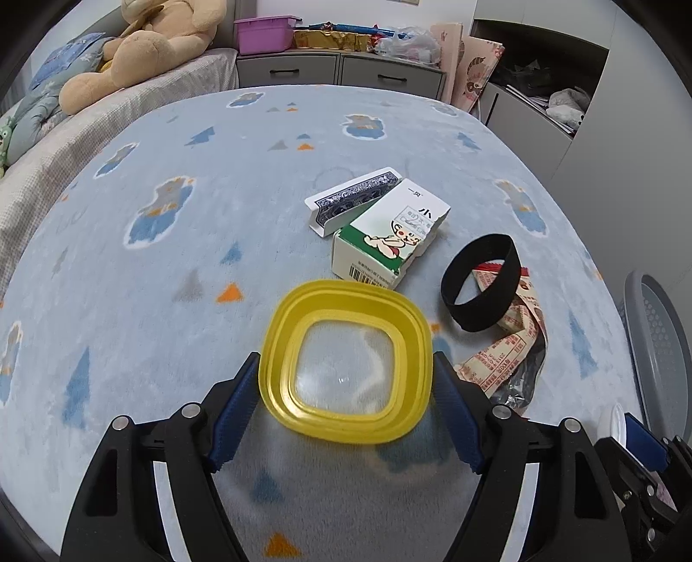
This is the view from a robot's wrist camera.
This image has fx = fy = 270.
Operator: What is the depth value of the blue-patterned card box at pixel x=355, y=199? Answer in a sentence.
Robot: In this image, the depth of the blue-patterned card box at pixel x=355, y=199 is roughly 0.173 meters.
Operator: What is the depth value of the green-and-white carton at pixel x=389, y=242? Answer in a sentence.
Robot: In this image, the depth of the green-and-white carton at pixel x=389, y=242 is roughly 0.132 meters.
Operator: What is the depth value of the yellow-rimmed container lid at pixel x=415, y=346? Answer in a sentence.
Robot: In this image, the depth of the yellow-rimmed container lid at pixel x=415, y=346 is roughly 0.120 meters.
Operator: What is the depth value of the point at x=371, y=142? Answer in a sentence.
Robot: In this image, the depth of the point at x=371, y=142 is roughly 0.251 meters.
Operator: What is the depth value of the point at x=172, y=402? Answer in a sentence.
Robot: In this image, the depth of the point at x=172, y=402 is roughly 0.102 meters.
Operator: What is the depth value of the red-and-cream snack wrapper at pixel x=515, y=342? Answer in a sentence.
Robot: In this image, the depth of the red-and-cream snack wrapper at pixel x=515, y=342 is roughly 0.101 meters.
